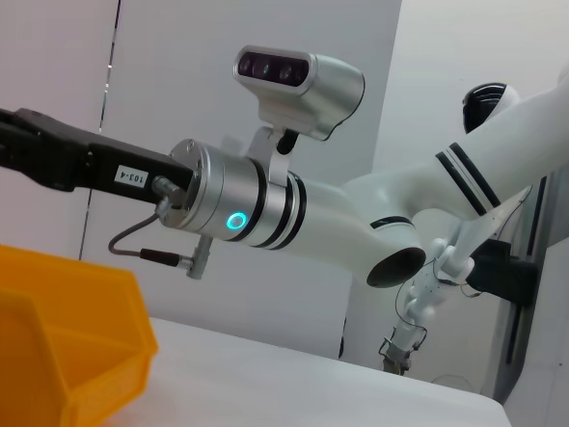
Operator: So how far away from us is the spot at (x=474, y=9) in this picture, in m? Tell me briefly.
Robot: The depth of the spot at (x=474, y=9) is 2.20 meters.
Operator: distance from the spot at (x=308, y=393) to the spot at (x=560, y=338), in m? Answer in a sentence.
Robot: From the spot at (x=308, y=393) to the spot at (x=560, y=338) it is 1.50 meters.
Operator: Identify whichever of the bin at (x=62, y=334) and the spot at (x=308, y=393) lies farther from the camera. Answer in a sentence.
Robot: When the bin at (x=62, y=334) and the spot at (x=308, y=393) are compared by camera distance, the farther is the spot at (x=308, y=393).
Operator: Camera distance of the spot at (x=530, y=318), in m? Answer in a sentence.
Robot: The spot at (x=530, y=318) appears at a camera distance of 1.92 meters.
Operator: Which is the more distant of the spot at (x=155, y=417) and the spot at (x=543, y=255)? Answer in a sentence.
Robot: Of the spot at (x=155, y=417) and the spot at (x=543, y=255), the one with the larger depth is the spot at (x=543, y=255).
